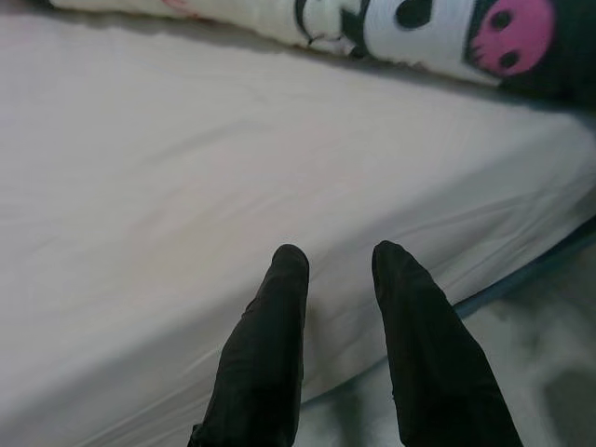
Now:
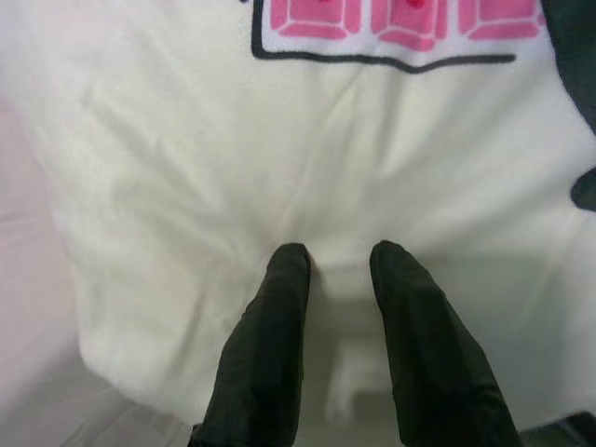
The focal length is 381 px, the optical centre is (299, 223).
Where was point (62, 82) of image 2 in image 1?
out of view
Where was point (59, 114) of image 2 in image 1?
out of view
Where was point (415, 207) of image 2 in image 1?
hidden
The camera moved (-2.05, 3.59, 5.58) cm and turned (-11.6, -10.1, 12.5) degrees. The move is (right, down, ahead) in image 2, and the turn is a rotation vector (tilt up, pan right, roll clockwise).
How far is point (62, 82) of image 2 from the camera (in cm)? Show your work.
Match in image 1: out of view, so can't triangulate
Depth by eye ≈ 10.4 cm
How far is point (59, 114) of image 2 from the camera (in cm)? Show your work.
Match in image 1: out of view, so can't triangulate
Depth by eye ≈ 10.7 cm
